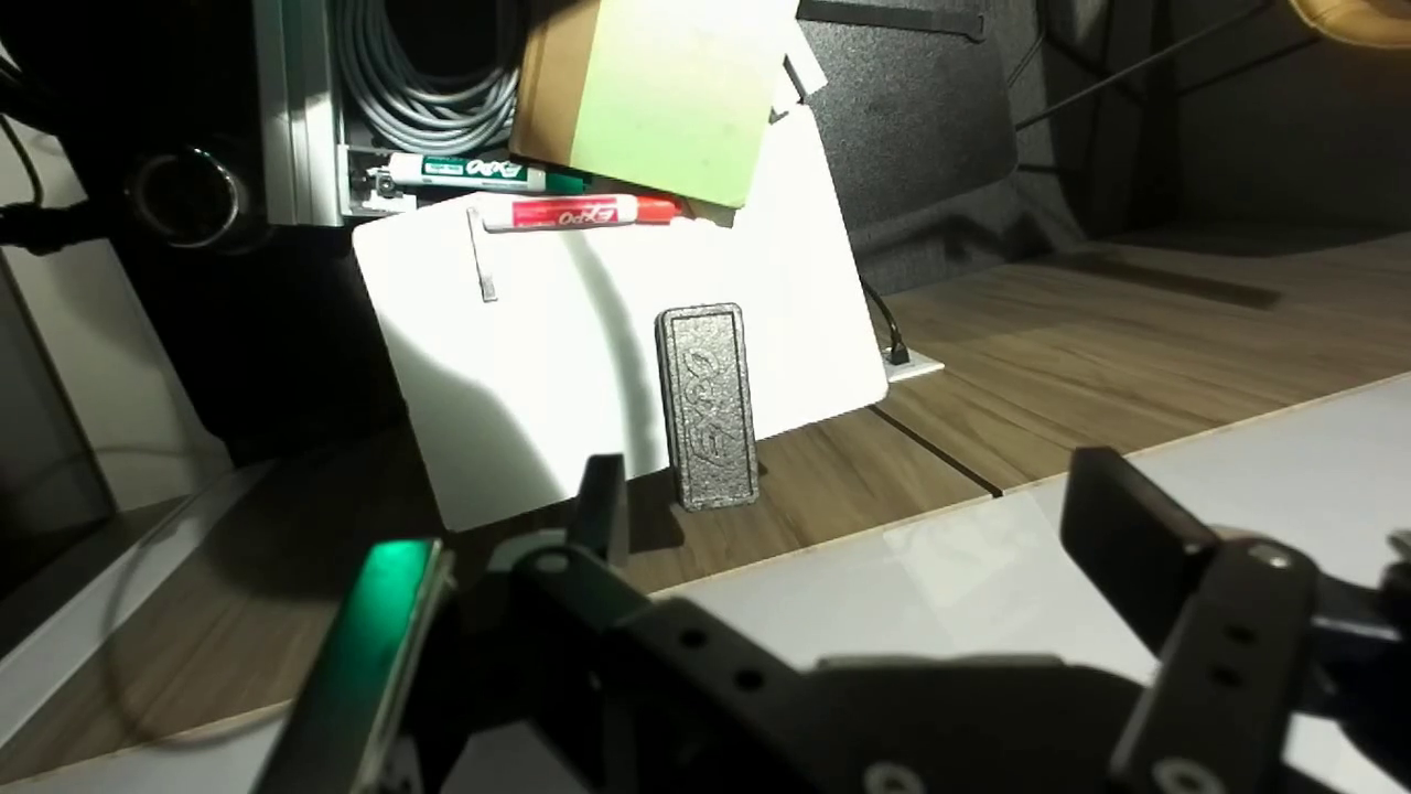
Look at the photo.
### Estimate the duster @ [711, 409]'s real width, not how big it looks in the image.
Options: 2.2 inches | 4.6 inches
2.2 inches

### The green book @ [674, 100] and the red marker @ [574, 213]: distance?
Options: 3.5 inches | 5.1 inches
3.5 inches

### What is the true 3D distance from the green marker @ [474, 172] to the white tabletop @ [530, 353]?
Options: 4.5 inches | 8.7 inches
4.5 inches

